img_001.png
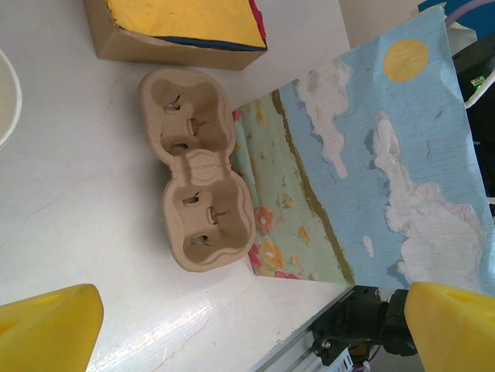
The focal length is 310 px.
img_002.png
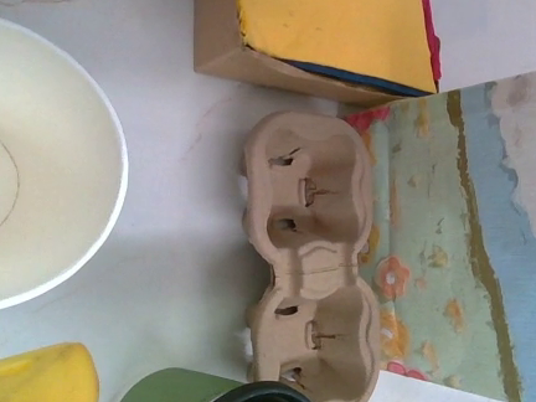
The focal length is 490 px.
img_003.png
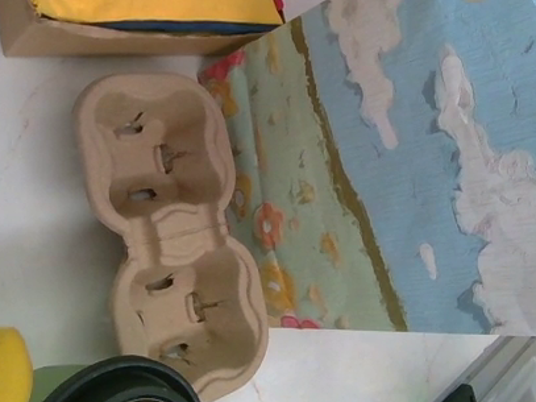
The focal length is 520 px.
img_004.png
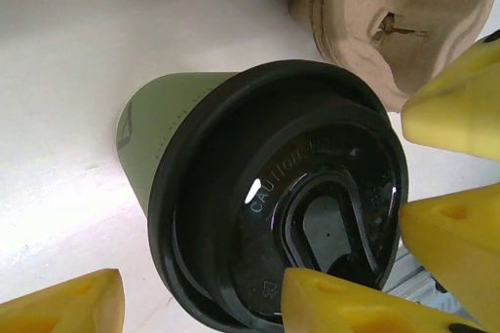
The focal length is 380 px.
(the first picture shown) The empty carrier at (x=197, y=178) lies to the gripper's left.
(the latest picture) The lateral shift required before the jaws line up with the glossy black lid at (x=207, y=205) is 0.1 centimeters right.
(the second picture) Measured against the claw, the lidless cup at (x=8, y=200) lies left.
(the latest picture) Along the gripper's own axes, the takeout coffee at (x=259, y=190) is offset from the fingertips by 1.4 centimeters right, 2.1 centimeters up and 1.1 centimeters forward.
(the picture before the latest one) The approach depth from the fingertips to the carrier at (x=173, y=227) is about 20.5 centimeters.
